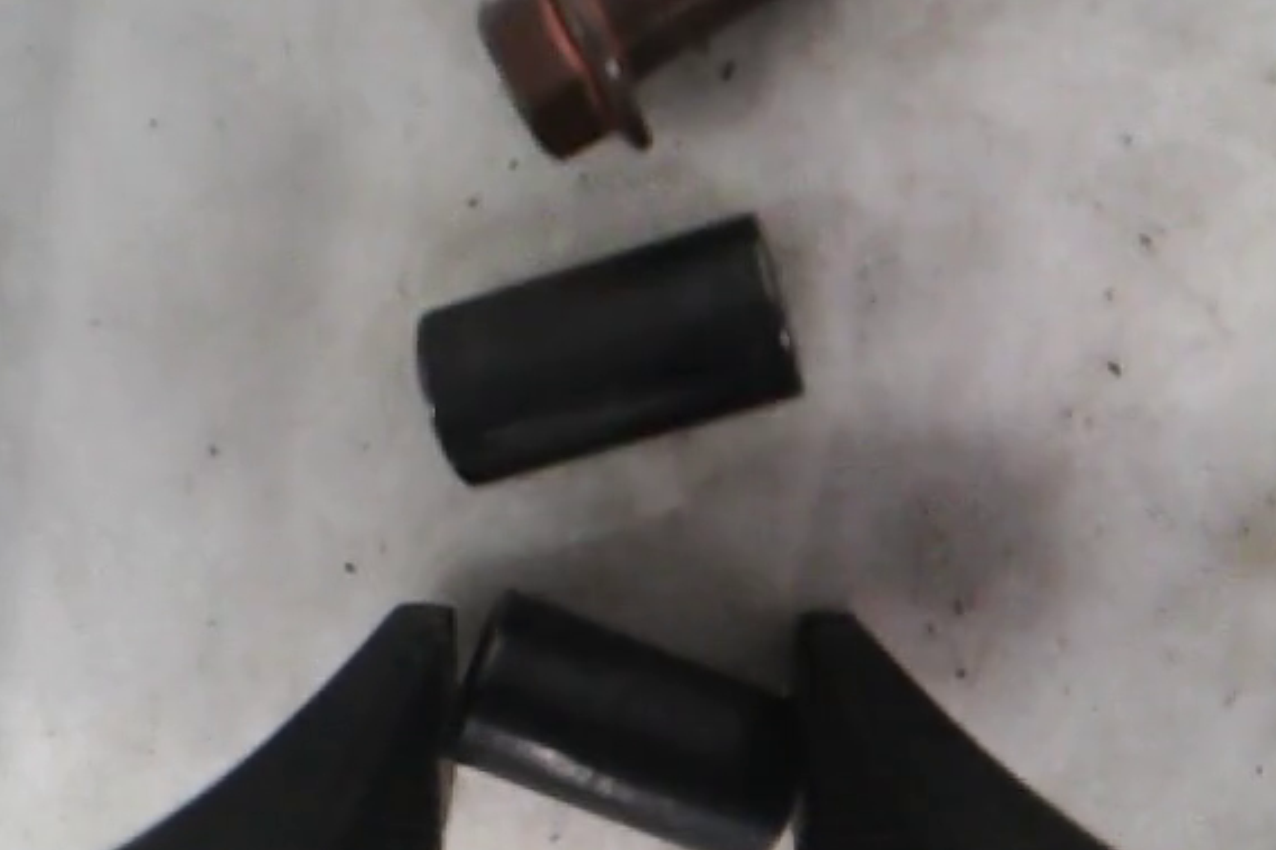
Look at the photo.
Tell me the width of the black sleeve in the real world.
I'd say 1.6 cm.
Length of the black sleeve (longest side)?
around 3.4 cm
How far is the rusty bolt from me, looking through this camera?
Roughly 9.1 cm.
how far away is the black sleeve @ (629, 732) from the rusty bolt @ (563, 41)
~6.4 cm
